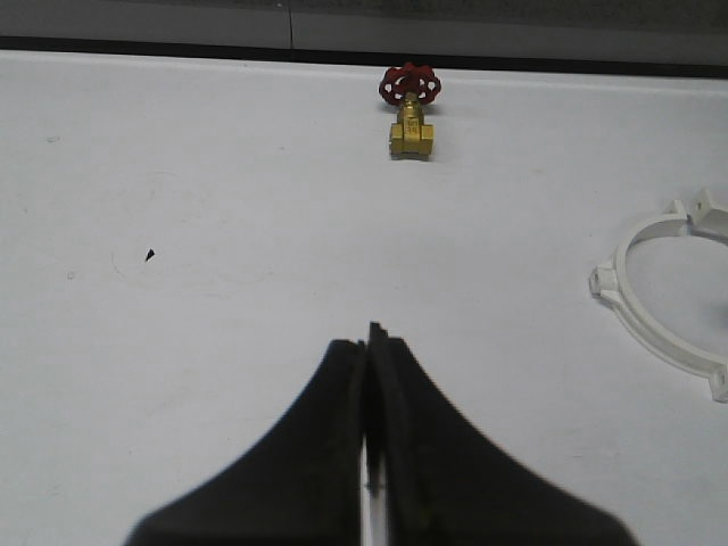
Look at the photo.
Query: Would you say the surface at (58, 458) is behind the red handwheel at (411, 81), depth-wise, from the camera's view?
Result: no
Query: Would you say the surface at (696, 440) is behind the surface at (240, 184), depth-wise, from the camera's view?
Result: no
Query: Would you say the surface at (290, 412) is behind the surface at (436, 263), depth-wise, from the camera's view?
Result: no
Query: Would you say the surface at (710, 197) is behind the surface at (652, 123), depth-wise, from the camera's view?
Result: no
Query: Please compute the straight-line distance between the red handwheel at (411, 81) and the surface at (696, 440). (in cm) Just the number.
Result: 32.6
